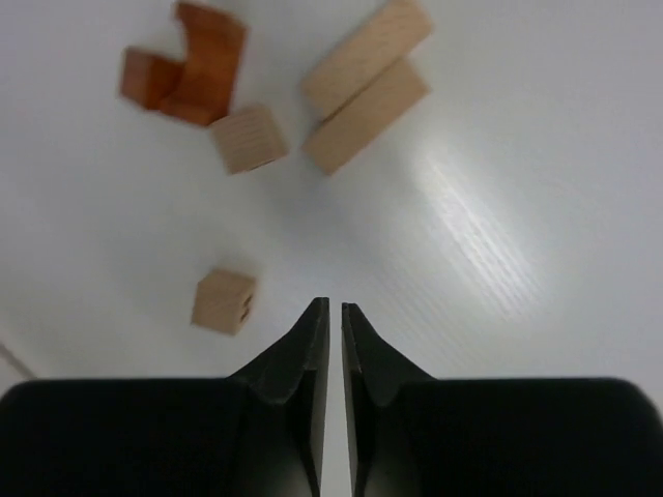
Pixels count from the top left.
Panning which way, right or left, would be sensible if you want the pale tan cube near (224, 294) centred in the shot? Left
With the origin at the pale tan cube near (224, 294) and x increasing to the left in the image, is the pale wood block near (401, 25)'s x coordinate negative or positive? Negative
